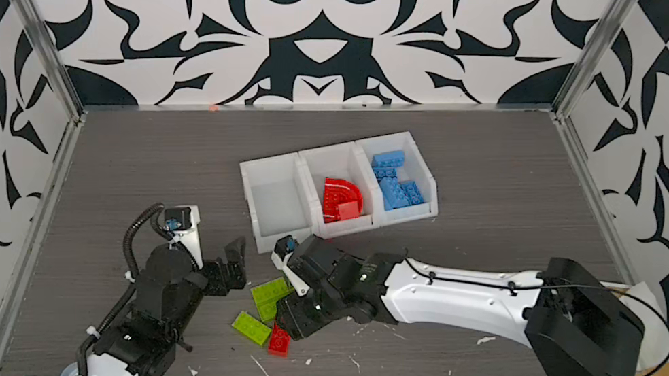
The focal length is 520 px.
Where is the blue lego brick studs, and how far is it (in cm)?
(383, 164), 110.4 cm
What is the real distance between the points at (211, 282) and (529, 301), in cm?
43.6
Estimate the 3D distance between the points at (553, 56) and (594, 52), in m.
0.08
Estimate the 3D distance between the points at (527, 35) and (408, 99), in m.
0.30
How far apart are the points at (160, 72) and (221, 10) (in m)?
0.23
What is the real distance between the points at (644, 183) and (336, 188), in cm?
59.8
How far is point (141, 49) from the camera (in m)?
1.15
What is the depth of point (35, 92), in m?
1.11
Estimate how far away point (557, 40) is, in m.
1.15
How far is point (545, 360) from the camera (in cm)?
48.2
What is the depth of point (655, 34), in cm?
97.4
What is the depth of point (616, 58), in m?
1.10
